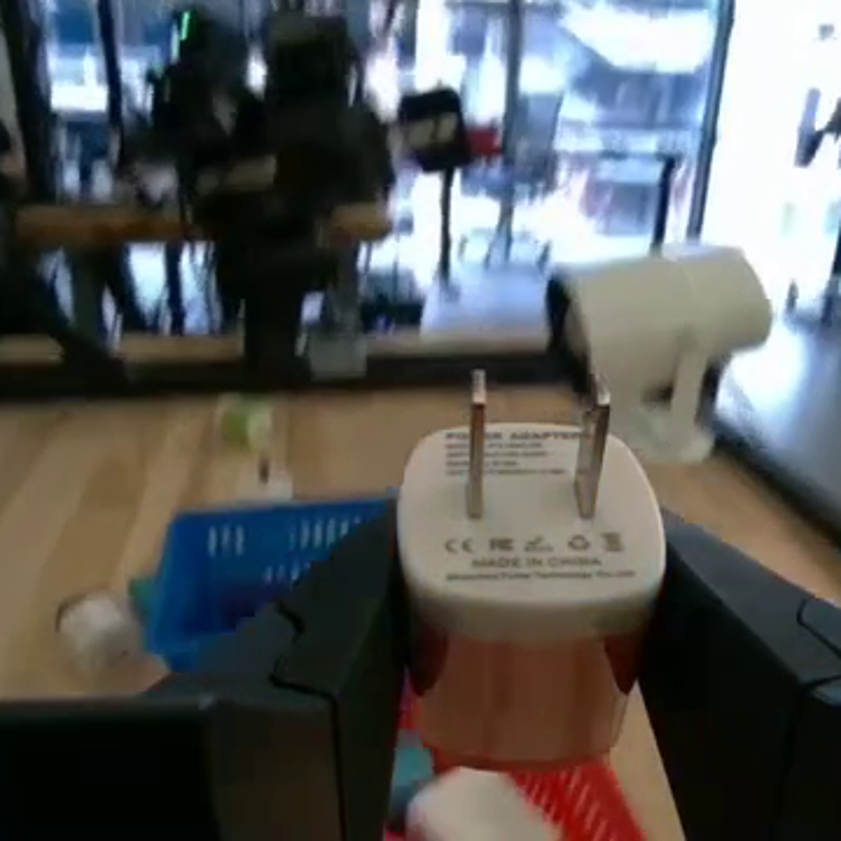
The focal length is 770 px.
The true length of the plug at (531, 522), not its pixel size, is 0.04 m.
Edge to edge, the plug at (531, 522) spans 0.03 m.
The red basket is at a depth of 0.26 m.
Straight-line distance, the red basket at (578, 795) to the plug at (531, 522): 0.21 m.
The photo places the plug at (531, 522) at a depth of 0.09 m.
